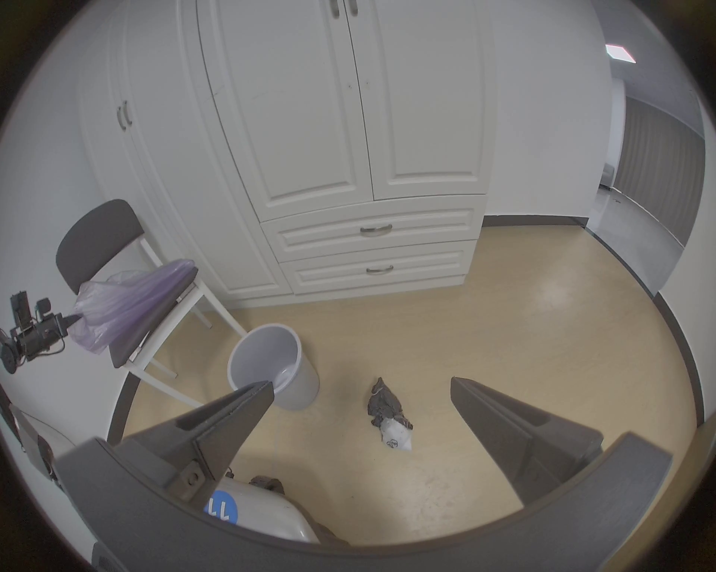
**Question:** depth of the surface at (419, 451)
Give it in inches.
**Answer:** 17.1 inches.

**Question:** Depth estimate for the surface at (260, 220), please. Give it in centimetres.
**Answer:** 60.7 centimetres.

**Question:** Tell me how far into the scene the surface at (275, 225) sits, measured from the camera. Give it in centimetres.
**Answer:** 62.2 centimetres.

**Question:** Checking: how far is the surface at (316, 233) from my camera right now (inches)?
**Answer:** 25.8 inches.

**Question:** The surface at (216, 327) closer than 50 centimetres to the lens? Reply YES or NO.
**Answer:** NO.

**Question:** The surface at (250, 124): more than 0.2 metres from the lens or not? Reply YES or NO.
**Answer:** YES.

